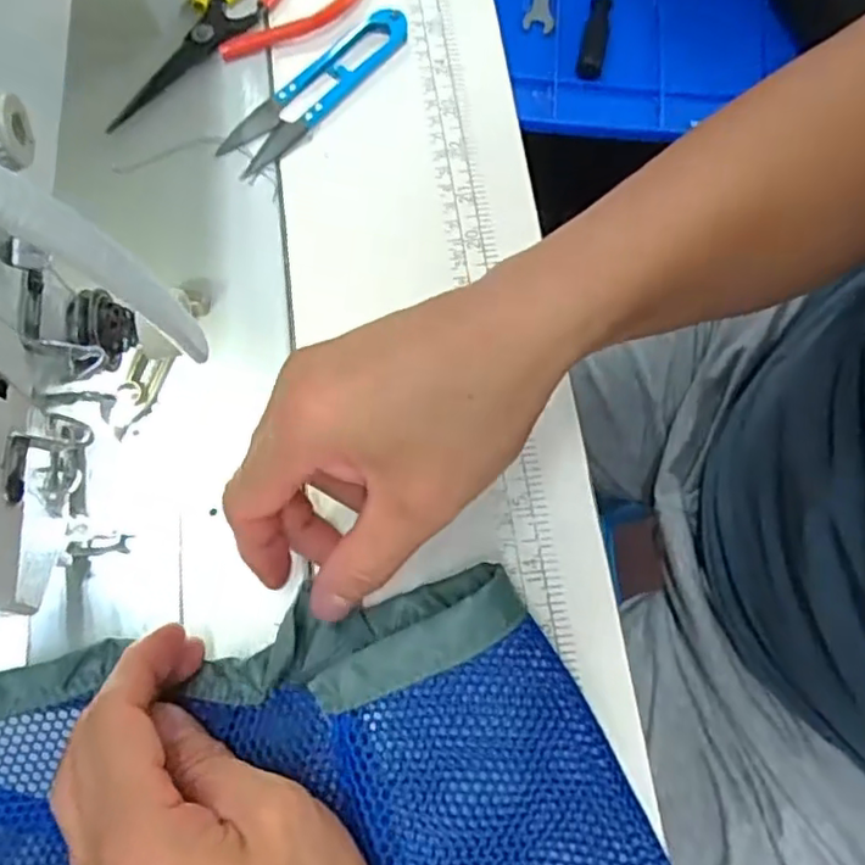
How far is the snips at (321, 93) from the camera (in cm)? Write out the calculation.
Edges: (220, 154), (397, 9)
Real size ≈ 11.6 cm
Size in the image = √((397 − 220)² + (154 − 9)²) = 229 px
Focal length ≈ 750 px
Distance from the camera = focal length × real size / size in the image = 750 × 11.6 / 229 = 38.0 cm
